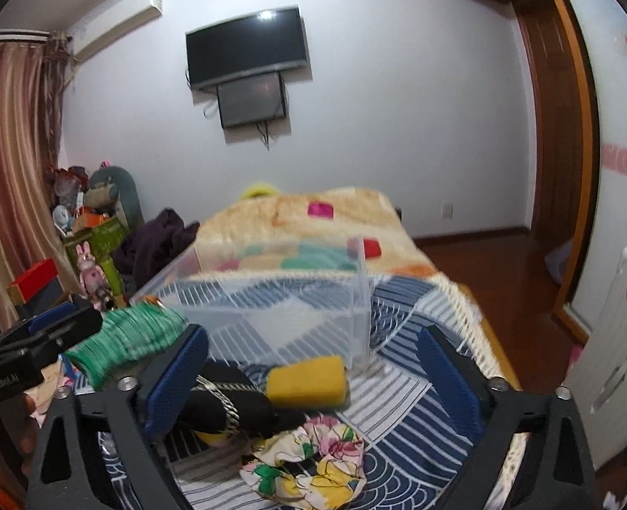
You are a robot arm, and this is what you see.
Which is nearer to the camera, would you say: the yellow sponge block at [308, 380] or the spot at [310, 149]? Answer: The yellow sponge block at [308, 380]
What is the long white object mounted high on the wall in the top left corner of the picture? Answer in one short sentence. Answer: It is an air conditioner.
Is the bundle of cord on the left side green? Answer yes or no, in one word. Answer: Yes
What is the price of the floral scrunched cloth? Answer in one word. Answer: Unknown
closer to camera: the spot at [462, 184] or the spot at [482, 284]? Answer: The spot at [482, 284]
